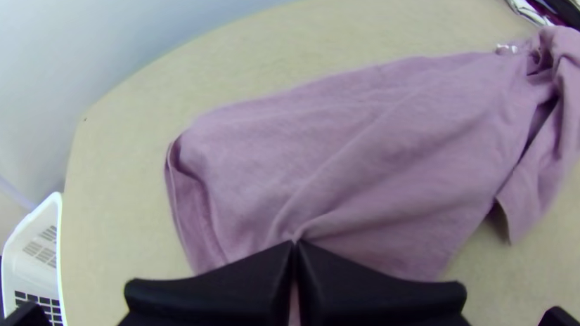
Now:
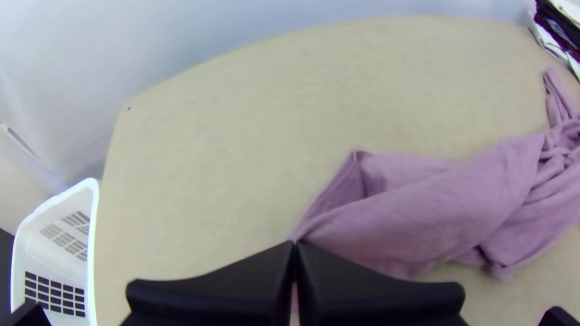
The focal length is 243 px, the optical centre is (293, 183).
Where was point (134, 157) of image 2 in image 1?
[88, 167]
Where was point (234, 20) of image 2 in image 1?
[180, 16]
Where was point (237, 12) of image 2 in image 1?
[181, 8]
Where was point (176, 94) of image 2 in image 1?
[125, 99]
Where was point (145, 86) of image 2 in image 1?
[102, 94]
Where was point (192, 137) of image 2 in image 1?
[134, 140]
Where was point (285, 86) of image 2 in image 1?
[222, 75]
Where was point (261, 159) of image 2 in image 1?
hidden
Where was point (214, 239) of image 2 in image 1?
[151, 243]
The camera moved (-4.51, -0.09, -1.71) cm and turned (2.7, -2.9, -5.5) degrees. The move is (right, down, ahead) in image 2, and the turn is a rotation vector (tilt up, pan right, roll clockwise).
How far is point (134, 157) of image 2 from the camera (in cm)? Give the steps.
In image 1: (88, 167)
Lens distortion: too large to triangulate
Depth: about 25.7 cm
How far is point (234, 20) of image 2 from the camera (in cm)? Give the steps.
In image 1: (180, 16)
Lens distortion: too large to triangulate
Depth: about 34.0 cm
